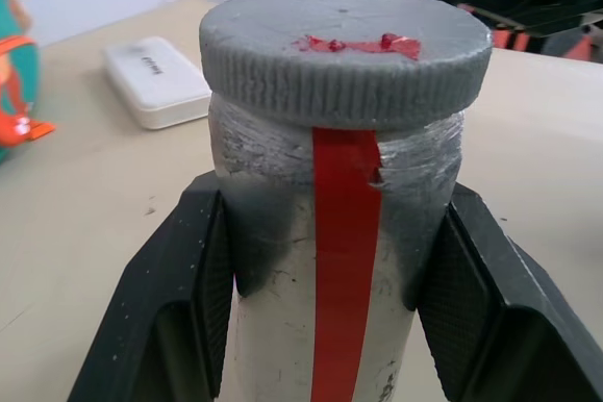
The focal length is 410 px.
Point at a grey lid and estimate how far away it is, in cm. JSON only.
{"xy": [254, 64], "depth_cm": 5.8}
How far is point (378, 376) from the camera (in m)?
0.085
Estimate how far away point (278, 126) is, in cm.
6.0
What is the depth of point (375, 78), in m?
0.055
